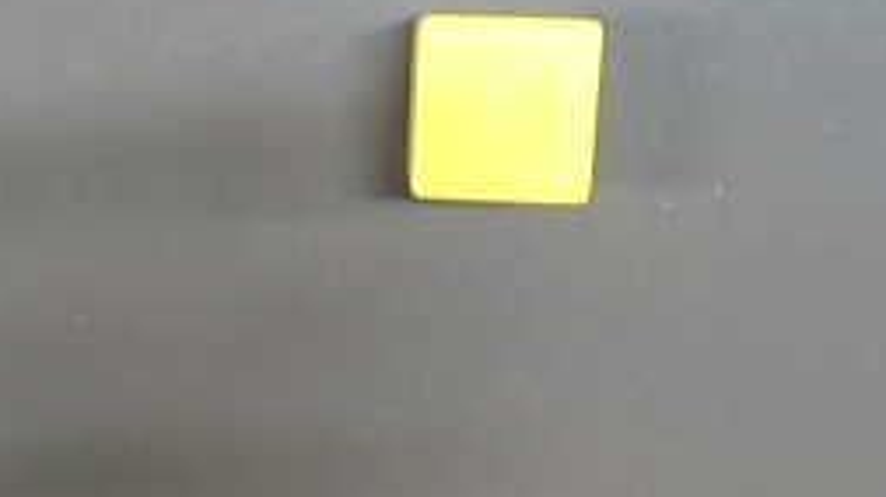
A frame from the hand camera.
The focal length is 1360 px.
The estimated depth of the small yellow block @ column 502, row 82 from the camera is 15 in.
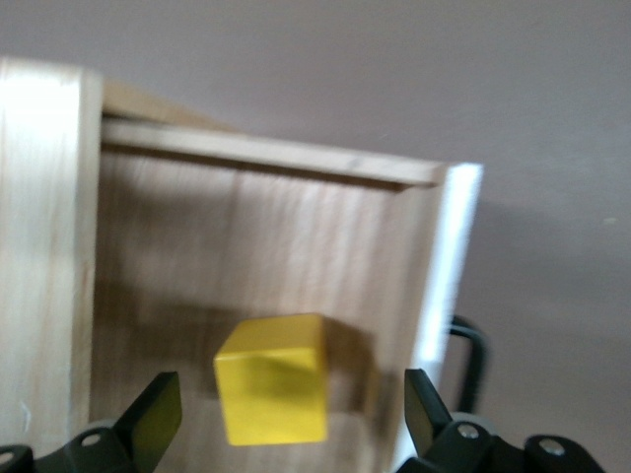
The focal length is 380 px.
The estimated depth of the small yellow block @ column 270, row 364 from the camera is 7 in.
